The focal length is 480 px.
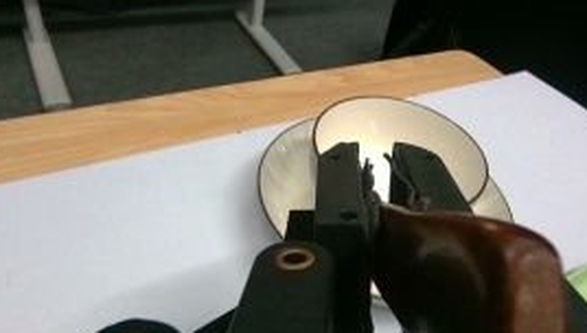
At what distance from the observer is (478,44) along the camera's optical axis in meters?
1.380

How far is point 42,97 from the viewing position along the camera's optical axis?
137.3 cm

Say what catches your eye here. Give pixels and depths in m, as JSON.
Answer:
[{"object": "wooden spoon", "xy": [469, 301], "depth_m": 0.057}]

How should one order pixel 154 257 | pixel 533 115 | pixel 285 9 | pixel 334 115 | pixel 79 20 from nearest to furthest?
pixel 154 257
pixel 334 115
pixel 533 115
pixel 79 20
pixel 285 9

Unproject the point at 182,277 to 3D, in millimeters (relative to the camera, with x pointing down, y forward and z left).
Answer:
(66, 290, 66)

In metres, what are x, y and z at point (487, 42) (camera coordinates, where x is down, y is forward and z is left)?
(-0.358, 1.335, -0.561)

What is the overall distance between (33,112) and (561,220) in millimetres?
1366

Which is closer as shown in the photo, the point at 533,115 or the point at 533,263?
the point at 533,263

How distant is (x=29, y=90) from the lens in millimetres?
1426

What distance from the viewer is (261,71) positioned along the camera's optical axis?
5.584ft

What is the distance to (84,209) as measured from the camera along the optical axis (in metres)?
0.318

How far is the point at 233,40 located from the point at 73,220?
1.619 m

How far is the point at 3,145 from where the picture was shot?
0.380m

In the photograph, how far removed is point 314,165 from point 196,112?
14.2 cm

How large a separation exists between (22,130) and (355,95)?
0.313 metres

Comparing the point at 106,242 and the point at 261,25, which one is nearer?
the point at 106,242

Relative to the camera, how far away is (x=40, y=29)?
60.06 inches

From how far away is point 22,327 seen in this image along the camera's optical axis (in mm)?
254
